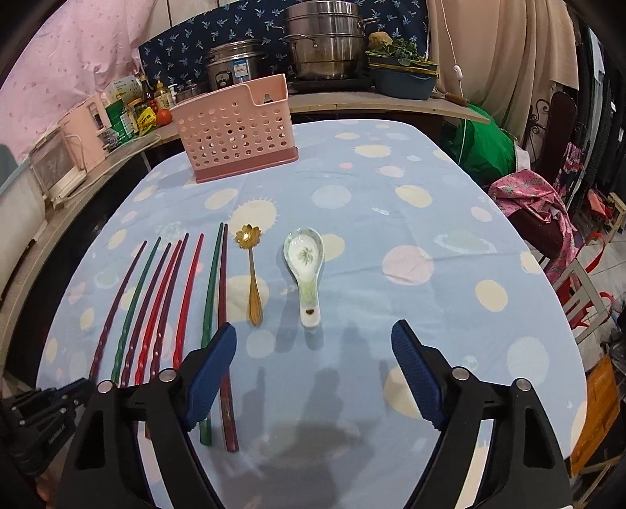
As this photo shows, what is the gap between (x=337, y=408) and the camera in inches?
5.49

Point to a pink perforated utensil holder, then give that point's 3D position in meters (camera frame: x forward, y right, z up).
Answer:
[235, 129], at (0.315, -0.121, 0.204)

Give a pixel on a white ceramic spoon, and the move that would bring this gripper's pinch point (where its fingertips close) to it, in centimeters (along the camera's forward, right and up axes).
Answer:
[306, 266], offset (9.1, -0.8, 3.3)

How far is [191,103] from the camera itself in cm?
26.9

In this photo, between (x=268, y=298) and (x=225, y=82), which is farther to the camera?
(x=225, y=82)

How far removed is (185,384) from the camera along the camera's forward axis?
0.213 feet

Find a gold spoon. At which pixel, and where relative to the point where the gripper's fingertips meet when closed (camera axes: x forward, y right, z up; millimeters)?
[250,270], offset (98, -63, 29)

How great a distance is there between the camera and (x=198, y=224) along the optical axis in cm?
28.9

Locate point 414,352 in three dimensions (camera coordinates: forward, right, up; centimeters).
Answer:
(8.4, 3.9, -3.5)

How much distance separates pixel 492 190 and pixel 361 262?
2.631ft

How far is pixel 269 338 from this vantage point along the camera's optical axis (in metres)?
0.180

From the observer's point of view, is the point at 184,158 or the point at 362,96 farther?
the point at 362,96

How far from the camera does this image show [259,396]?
15.0 cm

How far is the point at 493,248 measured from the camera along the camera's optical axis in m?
0.209

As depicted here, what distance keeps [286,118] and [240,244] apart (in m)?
0.215

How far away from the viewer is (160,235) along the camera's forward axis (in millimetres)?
290

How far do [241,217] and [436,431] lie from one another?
293 millimetres

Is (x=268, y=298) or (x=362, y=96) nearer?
(x=268, y=298)

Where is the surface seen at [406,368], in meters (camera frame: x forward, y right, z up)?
(0.091, 0.039, -0.045)

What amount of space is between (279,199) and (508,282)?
10.97 inches
